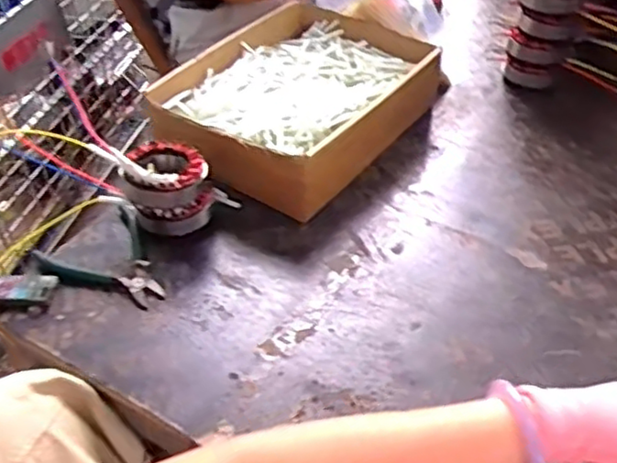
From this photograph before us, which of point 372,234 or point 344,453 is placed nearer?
point 344,453

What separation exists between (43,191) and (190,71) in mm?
702

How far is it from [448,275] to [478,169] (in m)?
0.19

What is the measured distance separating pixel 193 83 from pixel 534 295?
1.592ft

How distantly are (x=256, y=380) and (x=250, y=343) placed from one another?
4.2 centimetres

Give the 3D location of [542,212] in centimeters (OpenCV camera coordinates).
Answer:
(26.4, -2.2, 75.4)

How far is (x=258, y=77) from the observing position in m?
0.85

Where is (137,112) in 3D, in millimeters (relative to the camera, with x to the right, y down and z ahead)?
(-442, -307, 1722)

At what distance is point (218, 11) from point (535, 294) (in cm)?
81.9

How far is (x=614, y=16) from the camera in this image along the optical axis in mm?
941

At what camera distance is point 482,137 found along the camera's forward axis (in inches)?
34.14

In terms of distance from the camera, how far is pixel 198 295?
67.7 centimetres

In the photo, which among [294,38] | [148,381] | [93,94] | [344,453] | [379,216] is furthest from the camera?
[93,94]

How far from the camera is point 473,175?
81.4cm

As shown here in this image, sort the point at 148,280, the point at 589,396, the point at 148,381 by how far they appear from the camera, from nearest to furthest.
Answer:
the point at 589,396, the point at 148,381, the point at 148,280

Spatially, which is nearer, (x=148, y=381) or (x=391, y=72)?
(x=148, y=381)

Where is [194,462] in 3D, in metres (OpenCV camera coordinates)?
(-0.060, 0.122, 0.353)

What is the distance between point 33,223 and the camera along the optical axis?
4.629 feet

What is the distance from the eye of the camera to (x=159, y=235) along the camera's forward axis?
0.74 meters

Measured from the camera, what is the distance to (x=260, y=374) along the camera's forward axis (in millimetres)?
603

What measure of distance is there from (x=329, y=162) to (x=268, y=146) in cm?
7.5

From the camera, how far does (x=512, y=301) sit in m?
0.66

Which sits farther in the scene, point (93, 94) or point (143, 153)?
point (93, 94)
